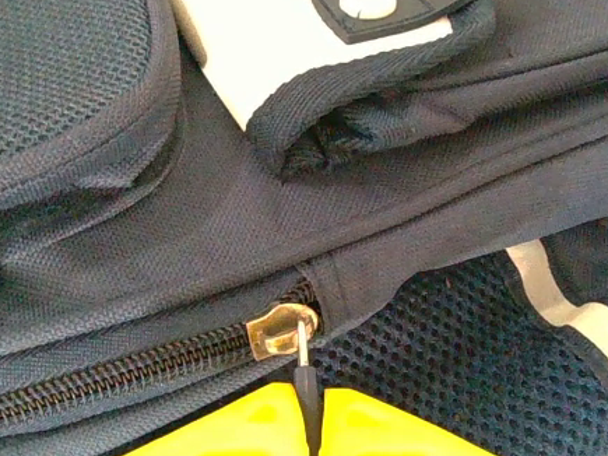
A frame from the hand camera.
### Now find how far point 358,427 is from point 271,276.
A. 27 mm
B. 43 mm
B. 43 mm

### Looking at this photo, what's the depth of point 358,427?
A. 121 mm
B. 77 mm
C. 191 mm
B. 77 mm

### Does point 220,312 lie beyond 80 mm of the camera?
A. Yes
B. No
A. Yes

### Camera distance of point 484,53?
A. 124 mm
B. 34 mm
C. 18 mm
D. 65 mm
A. 124 mm

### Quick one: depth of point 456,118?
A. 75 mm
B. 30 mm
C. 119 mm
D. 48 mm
C. 119 mm

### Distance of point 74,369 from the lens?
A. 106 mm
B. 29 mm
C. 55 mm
A. 106 mm

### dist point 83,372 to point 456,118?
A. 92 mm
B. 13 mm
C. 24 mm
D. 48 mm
A. 92 mm

